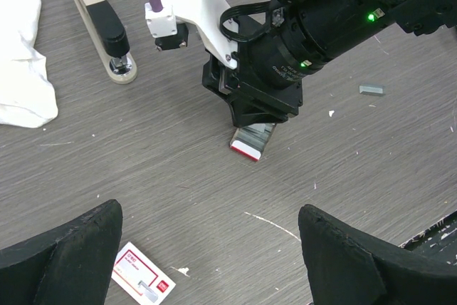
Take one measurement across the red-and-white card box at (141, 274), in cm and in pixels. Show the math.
True size ~ 3.8 cm
Endpoints: (126, 292), (152, 263)
Size in pixels = sqrt((152 - 126)**2 + (292 - 263)**2) = 39 px
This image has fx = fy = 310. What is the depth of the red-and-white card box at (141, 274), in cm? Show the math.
Distance = focal length * true size / size in pixels = 310 * 3.8 / 39 = 30.2 cm
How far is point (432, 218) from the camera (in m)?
0.399
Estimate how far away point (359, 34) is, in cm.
21.0
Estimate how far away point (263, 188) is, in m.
0.375
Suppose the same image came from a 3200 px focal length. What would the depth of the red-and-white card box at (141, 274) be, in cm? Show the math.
Distance = focal length * true size / size in pixels = 3200 * 3.8 / 39 = 311.8 cm
